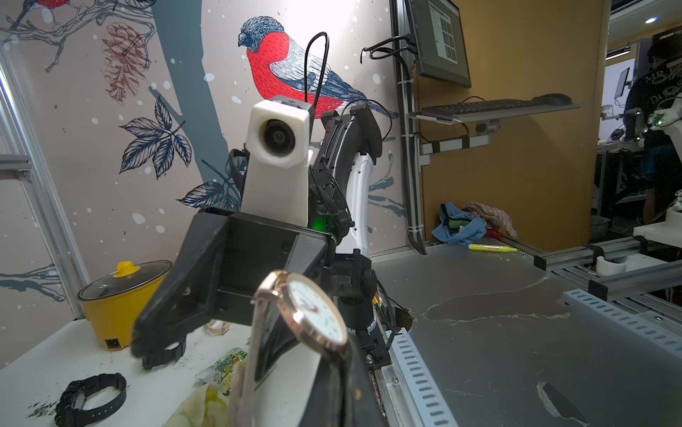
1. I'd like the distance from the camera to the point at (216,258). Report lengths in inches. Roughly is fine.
6 inches.
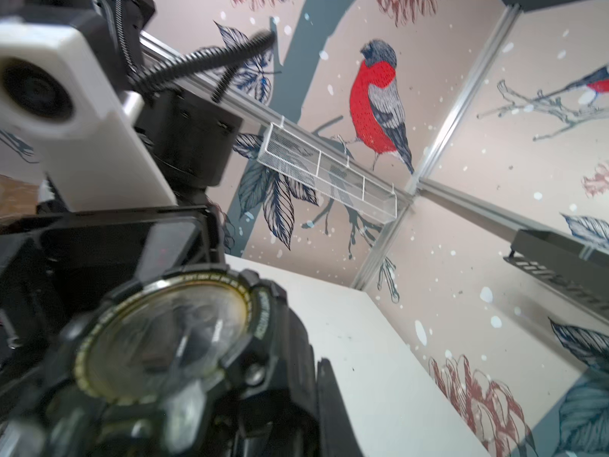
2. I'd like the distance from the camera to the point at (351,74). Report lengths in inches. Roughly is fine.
27 inches.
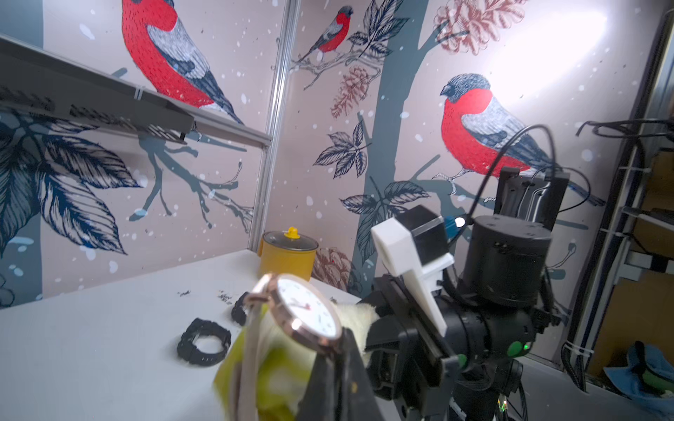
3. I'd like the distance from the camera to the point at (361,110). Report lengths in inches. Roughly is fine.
30 inches.
